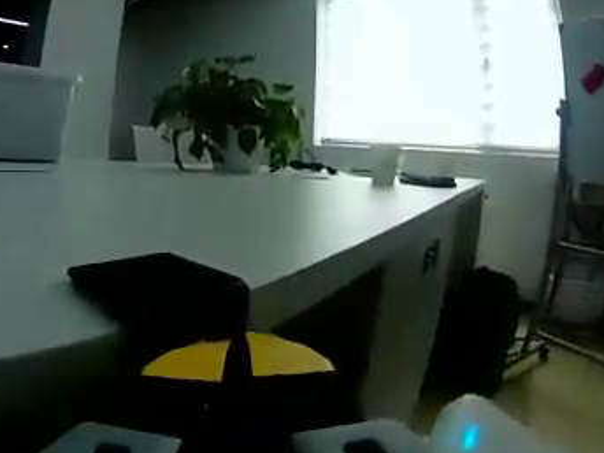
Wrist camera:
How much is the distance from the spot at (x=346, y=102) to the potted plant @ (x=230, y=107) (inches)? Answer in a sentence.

A straight line from the spot at (x=346, y=102) to the potted plant @ (x=230, y=107) would be 73.9 inches long.

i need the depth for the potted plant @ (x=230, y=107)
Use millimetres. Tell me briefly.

The potted plant @ (x=230, y=107) is at a depth of 917 millimetres.

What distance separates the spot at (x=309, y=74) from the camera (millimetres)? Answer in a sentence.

The z-distance from the camera to the spot at (x=309, y=74) is 2716 millimetres.

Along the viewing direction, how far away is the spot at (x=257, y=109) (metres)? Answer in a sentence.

From where the picture was taken, the spot at (x=257, y=109) is about 0.908 metres away.

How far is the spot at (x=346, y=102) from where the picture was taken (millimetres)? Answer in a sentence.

The estimated depth of the spot at (x=346, y=102) from the camera is 2616 millimetres.

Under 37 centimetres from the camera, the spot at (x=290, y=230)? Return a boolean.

true

